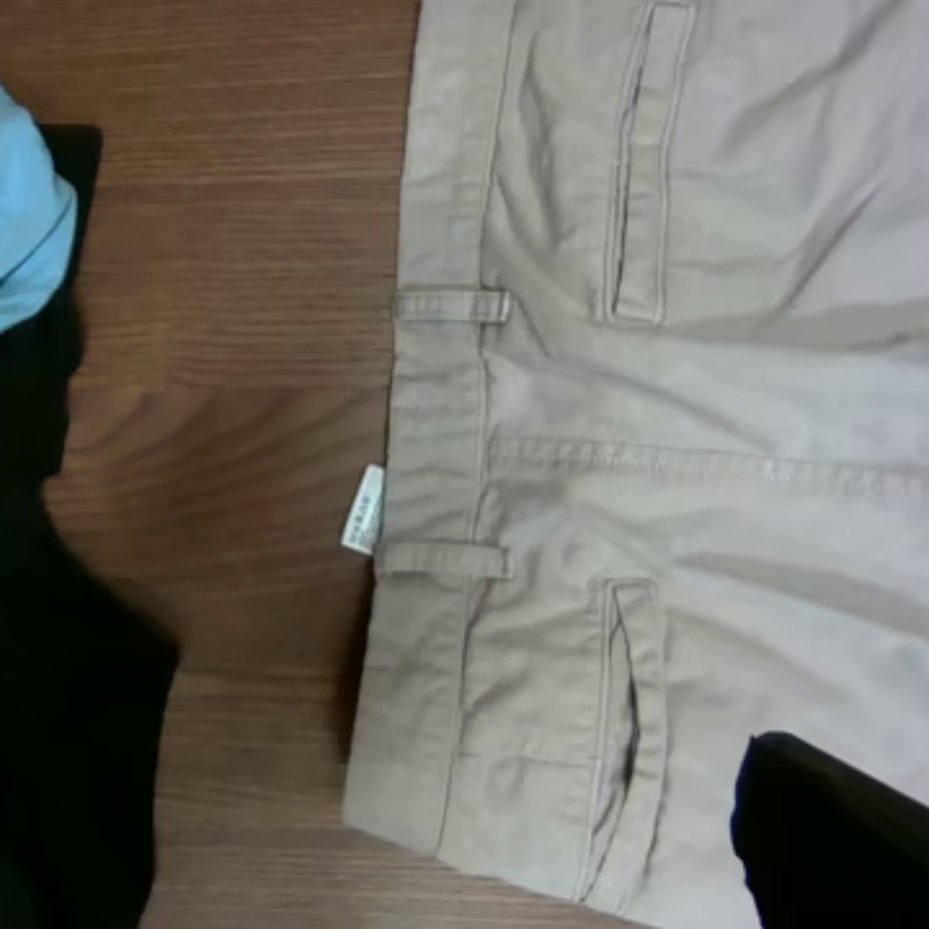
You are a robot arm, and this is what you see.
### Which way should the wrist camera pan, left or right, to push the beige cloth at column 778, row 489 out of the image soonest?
left

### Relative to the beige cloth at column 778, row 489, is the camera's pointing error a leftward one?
yes

